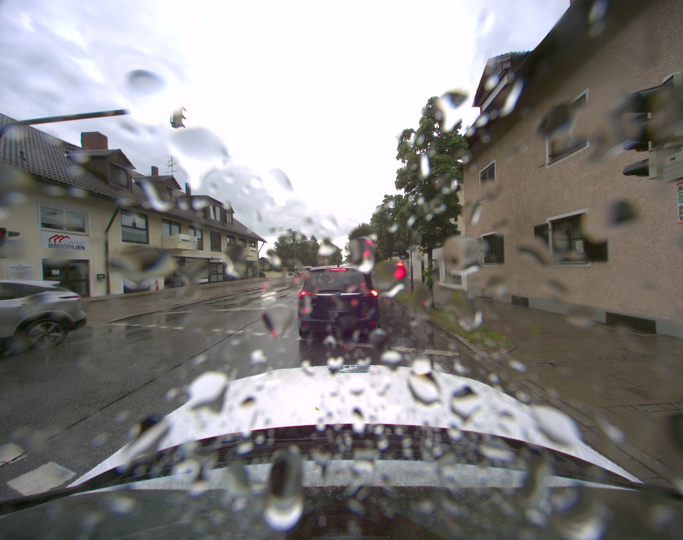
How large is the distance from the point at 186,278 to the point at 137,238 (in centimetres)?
571

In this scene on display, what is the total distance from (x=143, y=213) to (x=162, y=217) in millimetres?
1802

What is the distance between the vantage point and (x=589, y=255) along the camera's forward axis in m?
6.24

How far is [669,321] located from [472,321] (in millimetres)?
3316

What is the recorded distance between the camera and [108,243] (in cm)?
1579

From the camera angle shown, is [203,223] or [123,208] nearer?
[123,208]

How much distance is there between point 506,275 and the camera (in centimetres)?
988

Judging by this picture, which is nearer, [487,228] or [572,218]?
[572,218]

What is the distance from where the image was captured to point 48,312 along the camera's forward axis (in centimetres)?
565

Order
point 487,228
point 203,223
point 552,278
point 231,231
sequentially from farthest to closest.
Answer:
point 231,231 → point 203,223 → point 487,228 → point 552,278

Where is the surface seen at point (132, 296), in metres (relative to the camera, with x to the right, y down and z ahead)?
(-13.39, 1.72, 16.04)

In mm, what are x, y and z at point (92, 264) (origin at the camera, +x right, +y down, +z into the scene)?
(-14626, -238, 14709)

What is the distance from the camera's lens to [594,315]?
625cm

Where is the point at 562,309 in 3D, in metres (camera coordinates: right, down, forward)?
(6.11, 1.14, 7.21)

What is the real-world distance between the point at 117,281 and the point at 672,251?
77.3ft

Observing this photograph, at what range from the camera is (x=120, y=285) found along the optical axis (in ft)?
54.0

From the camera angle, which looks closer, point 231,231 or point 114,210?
point 114,210

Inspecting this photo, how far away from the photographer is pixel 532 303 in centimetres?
844

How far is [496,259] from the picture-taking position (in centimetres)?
1042

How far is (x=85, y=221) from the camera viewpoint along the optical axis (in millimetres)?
14550

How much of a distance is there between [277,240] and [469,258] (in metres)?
50.5

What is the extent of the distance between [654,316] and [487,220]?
22.8 ft

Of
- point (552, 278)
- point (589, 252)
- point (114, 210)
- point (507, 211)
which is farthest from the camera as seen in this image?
point (114, 210)
